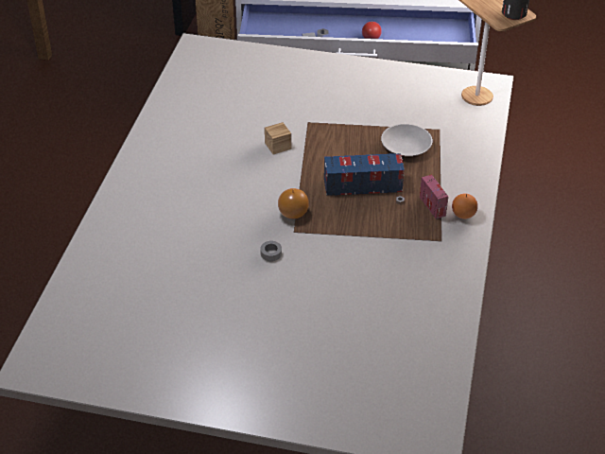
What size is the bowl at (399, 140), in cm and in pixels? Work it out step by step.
Physical span ~ 13.3 cm
Opposite edges: (382, 140), (431, 140)
Span in the image = 431 - 382 = 49 px
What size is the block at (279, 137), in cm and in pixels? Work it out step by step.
Physical span ~ 7.6 cm
Opposite edges: (264, 142), (291, 134)
Span in the image = sqrt((291 - 264)**2 + (142 - 134)**2) = 28 px
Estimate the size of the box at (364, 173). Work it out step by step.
Physical span ~ 20.2 cm
Opposite edges: (324, 176), (403, 172)
Span in the image = sqrt((403 - 324)**2 + (176 - 172)**2) = 79 px
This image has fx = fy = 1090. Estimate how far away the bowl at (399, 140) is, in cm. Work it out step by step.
Depth = focal length * physical span / span in the image = 1090 * 13.3 / 49 = 295.9 cm
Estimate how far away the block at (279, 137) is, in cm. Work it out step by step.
Depth = focal length * physical span / span in the image = 1090 * 7.6 / 28 = 295.9 cm
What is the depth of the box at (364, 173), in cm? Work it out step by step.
Depth = focal length * physical span / span in the image = 1090 * 20.2 / 79 = 278.7 cm
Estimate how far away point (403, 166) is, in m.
2.77
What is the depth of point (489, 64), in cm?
428.7
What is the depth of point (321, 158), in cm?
290.6
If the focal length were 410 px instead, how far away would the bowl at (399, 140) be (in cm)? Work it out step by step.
Depth = focal length * physical span / span in the image = 410 * 13.3 / 49 = 111.3 cm
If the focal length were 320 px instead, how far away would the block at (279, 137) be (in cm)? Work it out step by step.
Depth = focal length * physical span / span in the image = 320 * 7.6 / 28 = 86.9 cm
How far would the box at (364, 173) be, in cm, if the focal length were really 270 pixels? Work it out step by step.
Depth = focal length * physical span / span in the image = 270 * 20.2 / 79 = 69.0 cm
